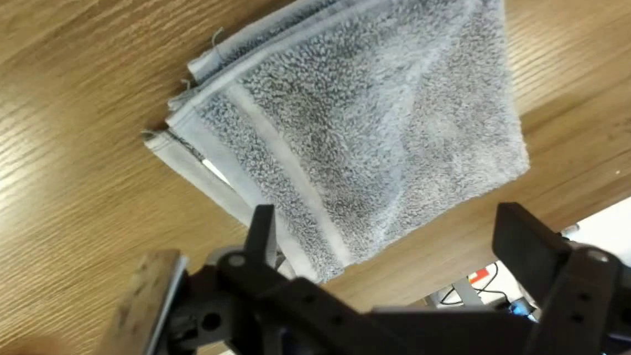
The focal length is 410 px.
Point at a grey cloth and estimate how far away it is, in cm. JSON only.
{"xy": [347, 113], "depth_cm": 20.7}
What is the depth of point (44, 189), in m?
0.203
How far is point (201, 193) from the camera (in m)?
0.229
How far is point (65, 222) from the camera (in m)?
0.219
